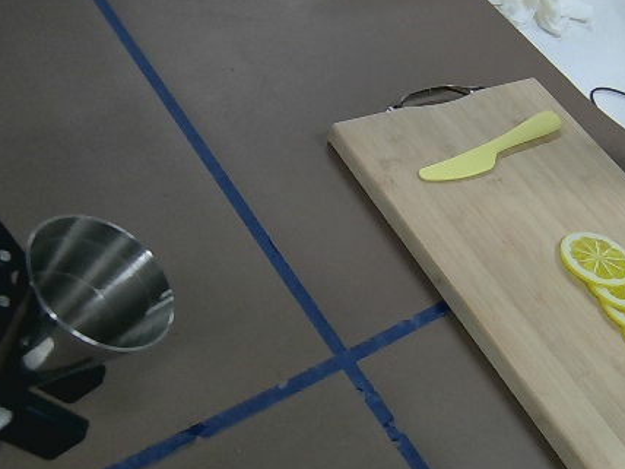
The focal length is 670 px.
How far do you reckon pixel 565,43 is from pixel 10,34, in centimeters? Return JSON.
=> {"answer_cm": 71.5}
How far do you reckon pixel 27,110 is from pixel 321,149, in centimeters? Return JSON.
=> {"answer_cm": 21.1}
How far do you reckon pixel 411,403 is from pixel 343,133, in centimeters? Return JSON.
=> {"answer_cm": 22.2}
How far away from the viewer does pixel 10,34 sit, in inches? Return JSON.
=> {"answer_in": 21.2}
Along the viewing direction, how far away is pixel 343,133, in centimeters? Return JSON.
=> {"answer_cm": 53.2}
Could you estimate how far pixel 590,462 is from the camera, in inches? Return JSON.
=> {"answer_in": 15.6}
